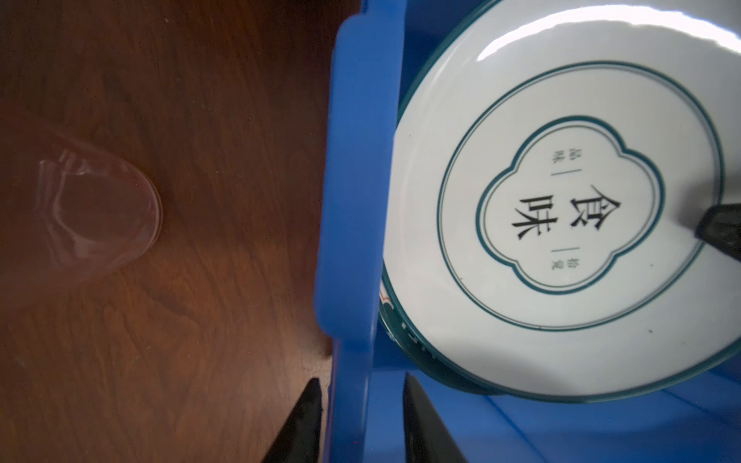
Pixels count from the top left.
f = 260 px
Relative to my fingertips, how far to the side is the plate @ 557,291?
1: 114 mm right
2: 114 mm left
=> 1
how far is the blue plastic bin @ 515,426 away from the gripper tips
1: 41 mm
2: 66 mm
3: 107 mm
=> 3
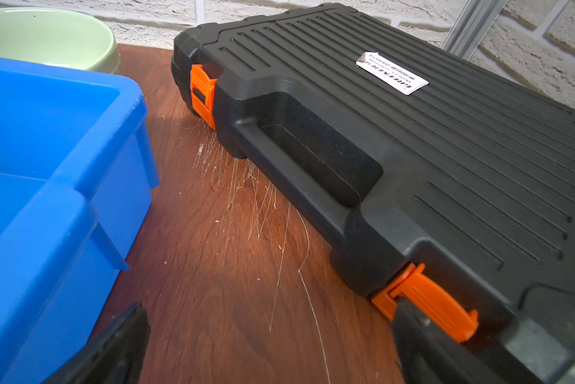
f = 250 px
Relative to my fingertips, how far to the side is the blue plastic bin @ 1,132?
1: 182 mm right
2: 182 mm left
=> 2
